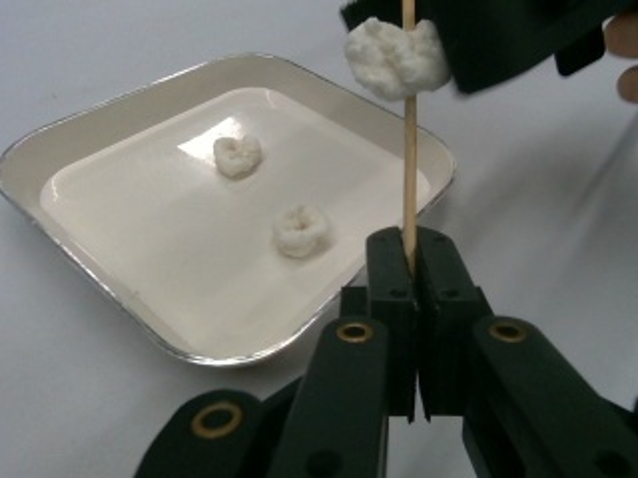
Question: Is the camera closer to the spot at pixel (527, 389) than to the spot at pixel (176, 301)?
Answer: yep

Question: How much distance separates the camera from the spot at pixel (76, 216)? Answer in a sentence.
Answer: From the lens, the spot at pixel (76, 216) is about 7.4 in away.

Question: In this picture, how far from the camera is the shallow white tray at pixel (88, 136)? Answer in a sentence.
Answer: Relative to the camera, the shallow white tray at pixel (88, 136) sits at a depth of 8.2 in.

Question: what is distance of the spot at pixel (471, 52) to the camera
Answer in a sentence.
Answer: From where the picture was taken, the spot at pixel (471, 52) is about 3.2 in away.

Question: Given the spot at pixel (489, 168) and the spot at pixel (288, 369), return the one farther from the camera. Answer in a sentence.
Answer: Given the spot at pixel (489, 168) and the spot at pixel (288, 369), the farther one from the lens is the spot at pixel (489, 168).

